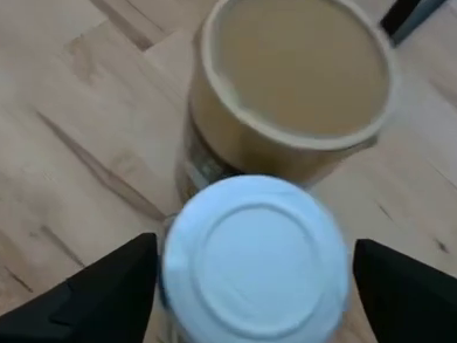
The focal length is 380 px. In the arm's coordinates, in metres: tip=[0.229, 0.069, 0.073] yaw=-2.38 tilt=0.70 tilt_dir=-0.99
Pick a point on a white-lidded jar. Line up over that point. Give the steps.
White-lidded jar: at (255, 271)
Where the gripper would land: (259, 252)
Gap right in the image ~ -0.006 m
Gap up in the image ~ -0.008 m
Image right, in the arm's axes = (cos(yaw), sin(yaw)) = (cos(-2.38), sin(-2.38)) = (-0.724, -0.690)
Image up, in the arm's axes = (-sin(yaw), cos(yaw)) = (0.690, -0.724)
Move = gap right * image right + gap up * image up = -0.006 * (-0.724, -0.690) + (-0.008) * (0.690, -0.724) = (-0.001, 0.010) m
Goal = tip + move = (0.229, 0.069) + (-0.001, 0.010) = (0.228, 0.079) m
Distance to move = sqrt((-0.001)**2 + 0.010**2) = 0.010 m
Lined up before moving (within 0.02 m)? 0.010 < 0.02, so yes
